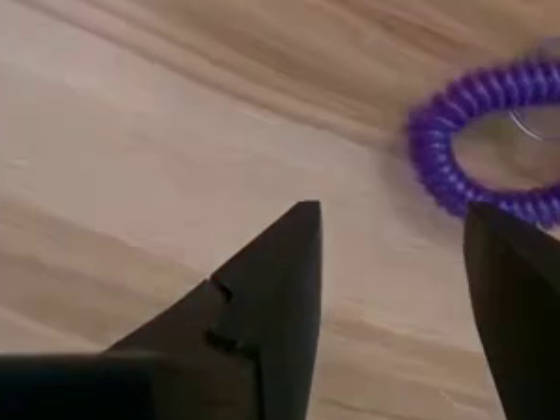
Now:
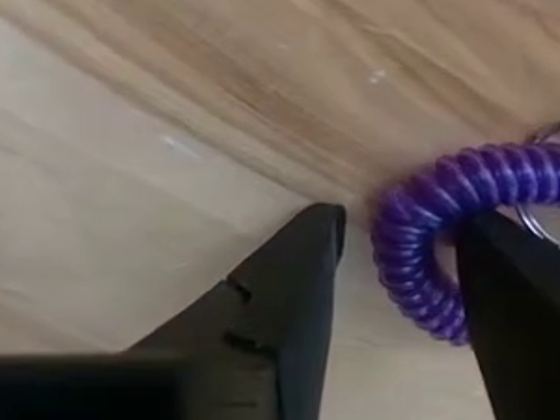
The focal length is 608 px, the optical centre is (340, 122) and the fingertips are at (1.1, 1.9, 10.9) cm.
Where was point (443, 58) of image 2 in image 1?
[415, 16]
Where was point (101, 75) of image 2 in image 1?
[187, 73]
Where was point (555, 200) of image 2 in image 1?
[533, 100]
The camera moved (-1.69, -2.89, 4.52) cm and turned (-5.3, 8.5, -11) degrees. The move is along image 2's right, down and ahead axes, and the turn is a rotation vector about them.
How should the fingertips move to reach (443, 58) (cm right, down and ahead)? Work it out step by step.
Same point in image 1: (415, 16)
Lens distortion: small
Corrected for the turn = (415, 16) rotated by (5.3, -8.5, 11) degrees = (350, -34)
Parallax in x = 350 - 443 = -93 px
Pixels from centre = 350 - 340 = 10 px
Depth = (focal length · move right - pixels from centre · move ahead) / parallax = (608 · (-1.69) - 10 · 4.52) / (-93) = (-1027.52 - 45.2) / (-93) = -1072.72 / (-93) = 11.5 cm
Right of the camera = (x - centre x) · depth / focal length = (443 - 340) · 11.5 / 608 = 1.9 cm
Down from the camera = (y - centre y) · depth / focal length = (58 - 122) · 11.5 / 608 = -1.2 cm
Offset = (right, down, depth) - fingertips = (1.9, -1.2, 11.5) - (1.1, 1.9, 10.9) = (0.8, -3.1, 0.6) cm
Would the fingertips close on that exact spot? no
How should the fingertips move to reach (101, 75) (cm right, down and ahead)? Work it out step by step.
Same point in image 1: (187, 73)
Lens distortion: small
Corrected for the turn = (187, 73) rotated by (5.3, -8.5, 11) degrees = (103, -27)
Parallax in y = -27 - 75 = -102 px
Pixels from centre = -27 - 122 = -149 px
Depth = (focal length · move down - pixels from centre · move ahead) / parallax = (608 · (-2.89) - (-149) · 4.52) / (-102) = (-1757.12 - (-673.48)) / (-102) = -1083.64 / (-102) = 10.6 cm
Right of the camera = (x - centre x) · depth / focal length = (101 - 340) · 10.6 / 608 = -4.2 cm
Down from the camera = (y - centre y) · depth / focal length = (75 - 122) · 10.6 / 608 = -0.8 cm
Offset = (right, down, depth) - fingertips = (-4.2, -0.8, 10.6) - (1.1, 1.9, 10.9) = (-5.3, -2.7, -0.3) cm
Would the fingertips close on that exact spot? no
